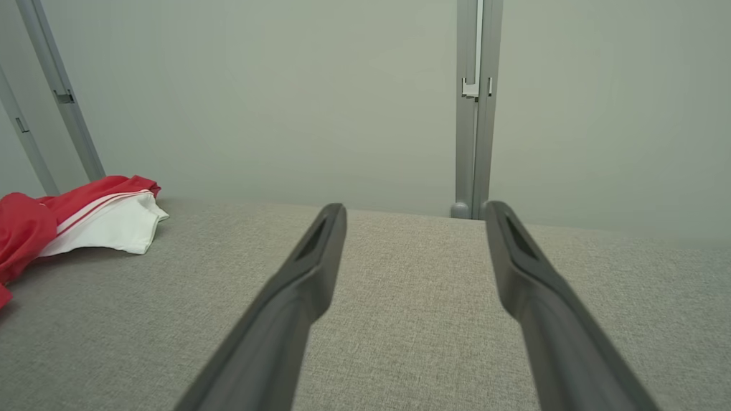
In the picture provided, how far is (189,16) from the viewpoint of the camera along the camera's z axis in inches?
26.66

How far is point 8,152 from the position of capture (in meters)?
0.758

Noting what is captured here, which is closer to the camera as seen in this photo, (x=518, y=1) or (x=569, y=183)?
(x=518, y=1)

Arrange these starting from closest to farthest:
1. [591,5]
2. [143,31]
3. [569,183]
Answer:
[591,5] < [569,183] < [143,31]

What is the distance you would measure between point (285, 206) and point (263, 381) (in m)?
0.436

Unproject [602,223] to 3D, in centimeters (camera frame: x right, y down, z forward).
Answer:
(45.5, 3.6, 63.4)

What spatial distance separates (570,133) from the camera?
0.580 metres

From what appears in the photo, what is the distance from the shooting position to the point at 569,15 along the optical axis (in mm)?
502

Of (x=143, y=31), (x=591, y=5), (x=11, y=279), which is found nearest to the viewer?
(x=11, y=279)

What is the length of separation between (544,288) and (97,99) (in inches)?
40.21

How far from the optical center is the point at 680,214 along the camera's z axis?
584 millimetres

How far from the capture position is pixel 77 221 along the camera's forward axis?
421 mm

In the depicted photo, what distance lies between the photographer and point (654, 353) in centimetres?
22.8

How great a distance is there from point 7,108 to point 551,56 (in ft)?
3.464

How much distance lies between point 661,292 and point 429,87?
46.3 cm

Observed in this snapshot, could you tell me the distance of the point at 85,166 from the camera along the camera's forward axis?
0.910 meters

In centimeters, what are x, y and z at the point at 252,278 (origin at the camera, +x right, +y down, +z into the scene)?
(-10.4, 6.7, 34.3)

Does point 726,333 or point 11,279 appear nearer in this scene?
point 726,333

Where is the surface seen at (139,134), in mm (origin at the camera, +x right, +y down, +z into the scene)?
(-511, -163, 840)

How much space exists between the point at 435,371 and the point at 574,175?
0.531m

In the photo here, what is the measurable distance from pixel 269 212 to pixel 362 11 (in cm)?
37.8

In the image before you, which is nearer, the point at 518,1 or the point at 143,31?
the point at 518,1

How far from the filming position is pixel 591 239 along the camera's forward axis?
1.186ft
